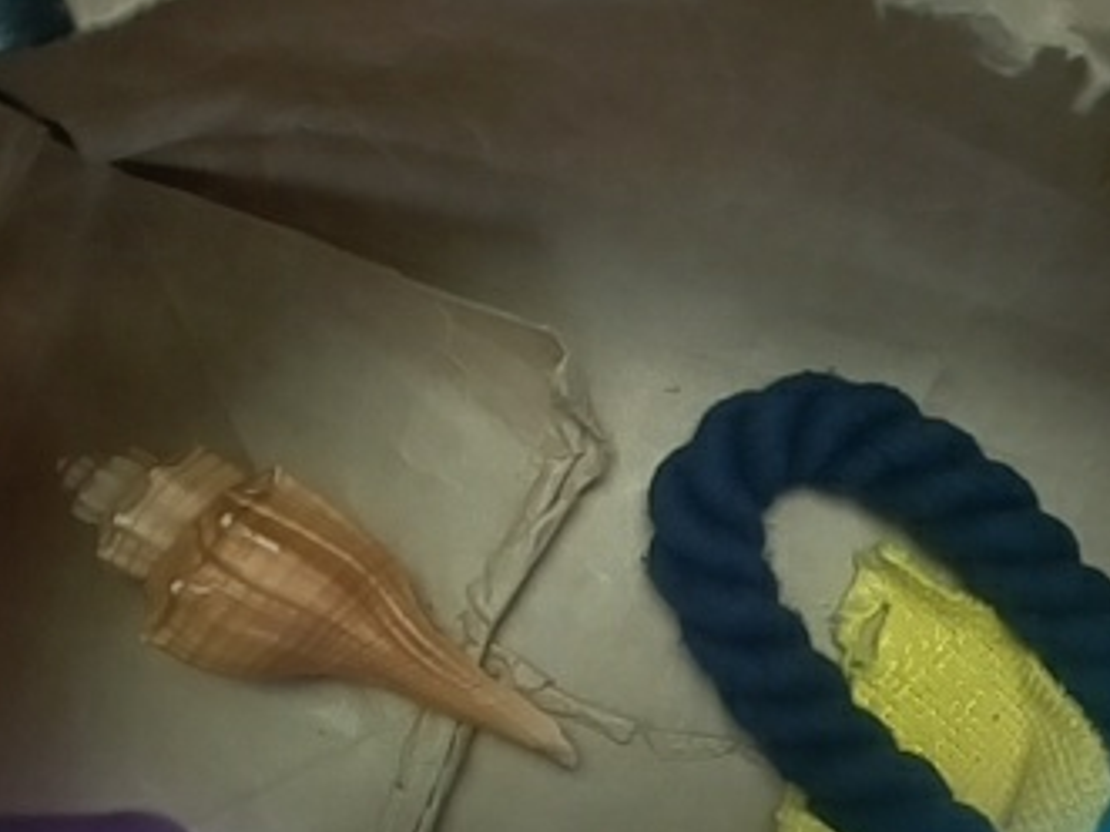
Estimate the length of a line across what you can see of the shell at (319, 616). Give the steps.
True size ≈ 2.6 cm
Opposite edges: (302, 679), (346, 517)
Size in the image = √((346 − 302)² + (679 − 517)²) = 168 px
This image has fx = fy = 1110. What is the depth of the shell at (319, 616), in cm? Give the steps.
Depth = focal length × true size ÷ size in the image = 1110 × 2.6 ÷ 168 = 17.2 cm
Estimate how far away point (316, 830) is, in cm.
17.9
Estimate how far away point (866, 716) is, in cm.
16.8
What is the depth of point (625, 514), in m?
0.184
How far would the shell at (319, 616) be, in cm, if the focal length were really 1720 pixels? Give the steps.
Depth = focal length × true size ÷ size in the image = 1720 × 2.6 ÷ 168 = 26.6 cm
